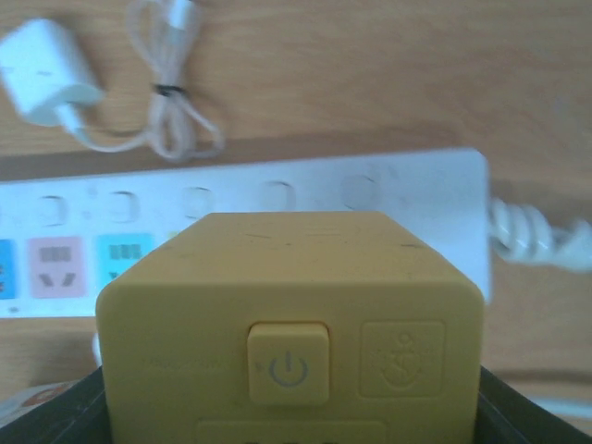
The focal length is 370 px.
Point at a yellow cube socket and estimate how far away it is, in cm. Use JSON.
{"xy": [268, 327], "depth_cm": 5.4}
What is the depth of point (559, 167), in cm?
19.5
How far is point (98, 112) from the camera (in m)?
0.224
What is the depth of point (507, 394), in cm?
6.3
